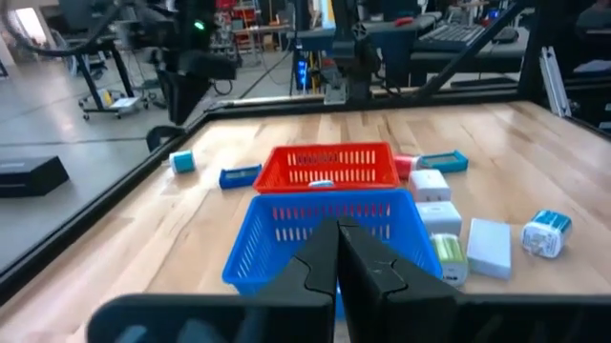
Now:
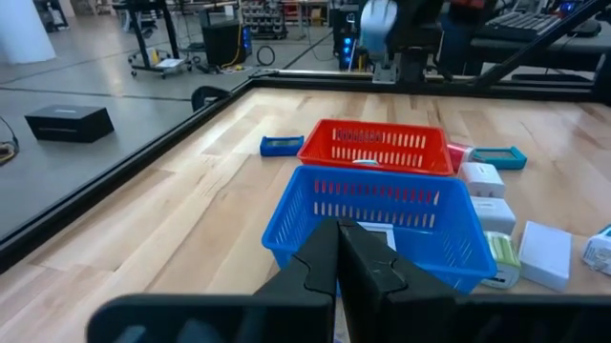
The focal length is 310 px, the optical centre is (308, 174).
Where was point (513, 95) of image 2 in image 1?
[452, 102]
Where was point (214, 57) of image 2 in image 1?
[170, 92]
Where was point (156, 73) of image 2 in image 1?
[110, 114]
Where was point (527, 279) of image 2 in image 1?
[477, 273]
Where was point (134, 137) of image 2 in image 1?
[91, 184]
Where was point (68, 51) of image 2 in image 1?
[11, 102]
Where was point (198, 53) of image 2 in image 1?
[153, 90]
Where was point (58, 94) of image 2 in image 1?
[2, 148]
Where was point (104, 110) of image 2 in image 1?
[56, 158]
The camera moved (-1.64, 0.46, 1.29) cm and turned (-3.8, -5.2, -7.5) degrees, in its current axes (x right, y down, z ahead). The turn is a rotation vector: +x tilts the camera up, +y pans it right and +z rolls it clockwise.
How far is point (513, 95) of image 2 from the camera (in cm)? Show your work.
Match in image 1: (452, 102)
Lens distortion: small
Corrected for the turn = (452, 102) rotated by (3.8, 5.2, 7.5) degrees = (501, 99)
Disparity in x = 501 - 513 = -12 px
Pixels from centre = 501 - 308 = 193 px
Depth = (focal length * move right - pixels from centre * move ahead) / disparity = (310 * (-1.64) - 193 * 1.29) / (-12) = (-508.4 - 248.97) / (-12) = -757.37 / (-12) = 63.1 cm
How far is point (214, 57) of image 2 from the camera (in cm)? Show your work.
Match in image 1: (170, 92)
Lens distortion: small
Corrected for the turn = (170, 92) rotated by (3.8, 5.2, 7.5) degrees = (213, 57)
Disparity in x = 213 - 214 = -1 px, too small to triangulate
Depth by eye: about 418.0 cm
